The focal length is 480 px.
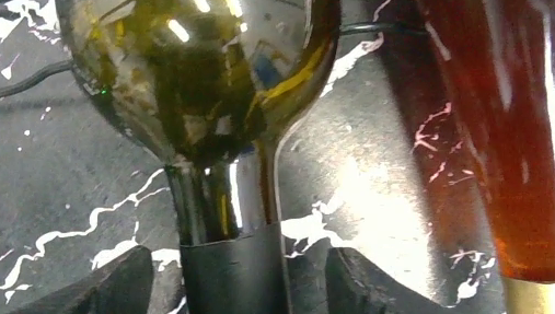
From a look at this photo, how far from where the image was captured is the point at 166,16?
99mm

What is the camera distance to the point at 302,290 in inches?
6.83

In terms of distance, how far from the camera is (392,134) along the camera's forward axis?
177mm

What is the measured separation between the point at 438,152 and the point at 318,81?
7.7cm

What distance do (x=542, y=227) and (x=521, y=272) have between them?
0.01 meters

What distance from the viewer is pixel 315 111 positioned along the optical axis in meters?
0.18

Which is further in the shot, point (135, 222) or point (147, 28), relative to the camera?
point (135, 222)

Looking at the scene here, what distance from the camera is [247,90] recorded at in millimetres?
106

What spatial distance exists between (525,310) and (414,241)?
5.4 cm

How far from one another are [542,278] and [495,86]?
0.05 meters

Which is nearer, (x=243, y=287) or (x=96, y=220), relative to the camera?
(x=243, y=287)

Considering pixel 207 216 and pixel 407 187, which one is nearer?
pixel 207 216

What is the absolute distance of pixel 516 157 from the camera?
122 millimetres

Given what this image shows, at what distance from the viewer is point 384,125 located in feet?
0.58

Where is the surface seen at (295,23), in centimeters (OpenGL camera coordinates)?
(0.4, 2.9, -10.7)

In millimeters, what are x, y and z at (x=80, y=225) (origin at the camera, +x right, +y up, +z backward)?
(-76, -27, -179)

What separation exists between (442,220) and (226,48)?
0.11 metres

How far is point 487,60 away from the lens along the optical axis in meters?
0.12

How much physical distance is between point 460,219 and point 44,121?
0.16 m

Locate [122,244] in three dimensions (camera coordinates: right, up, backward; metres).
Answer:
(-0.060, -0.034, -0.178)

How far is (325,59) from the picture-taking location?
0.12 metres
